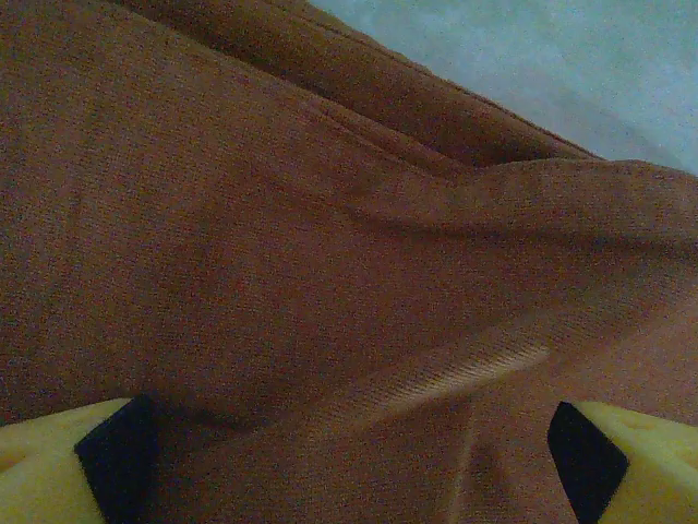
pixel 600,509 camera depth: 7.8 cm
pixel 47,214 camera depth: 10.2 cm
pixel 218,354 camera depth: 10.7 cm
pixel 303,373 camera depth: 11.0 cm
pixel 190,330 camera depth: 10.7 cm
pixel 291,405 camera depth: 10.9 cm
